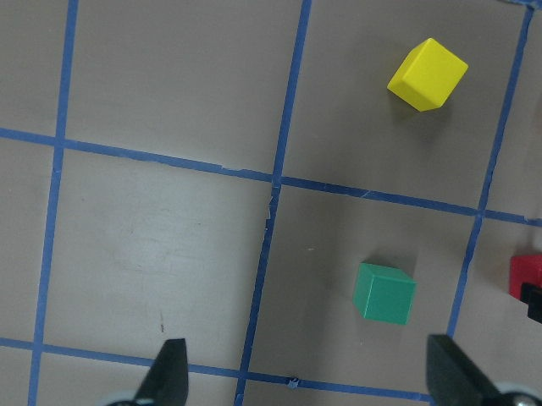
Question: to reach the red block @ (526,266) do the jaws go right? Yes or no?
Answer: yes

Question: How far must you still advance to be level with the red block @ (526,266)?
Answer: 28.6 cm

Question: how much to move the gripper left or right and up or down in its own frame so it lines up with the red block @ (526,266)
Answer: 27.4 cm to the right and 4.6 cm down

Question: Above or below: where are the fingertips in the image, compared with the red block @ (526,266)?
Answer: below

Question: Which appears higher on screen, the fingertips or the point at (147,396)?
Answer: the fingertips

